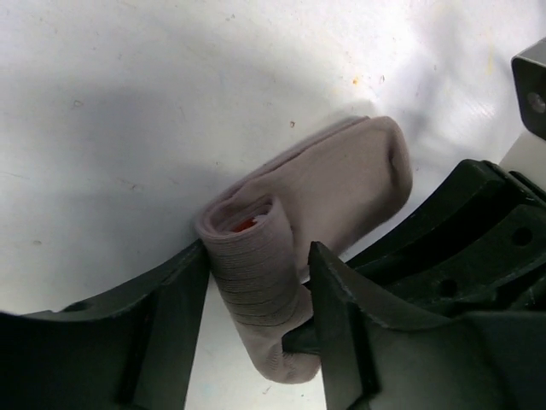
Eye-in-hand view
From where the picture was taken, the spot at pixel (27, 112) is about 10 cm away.
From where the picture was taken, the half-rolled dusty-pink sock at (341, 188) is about 18 cm away.
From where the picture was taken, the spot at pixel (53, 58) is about 10 cm away.
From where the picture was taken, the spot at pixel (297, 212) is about 17 cm away.
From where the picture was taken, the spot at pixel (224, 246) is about 13 cm away.
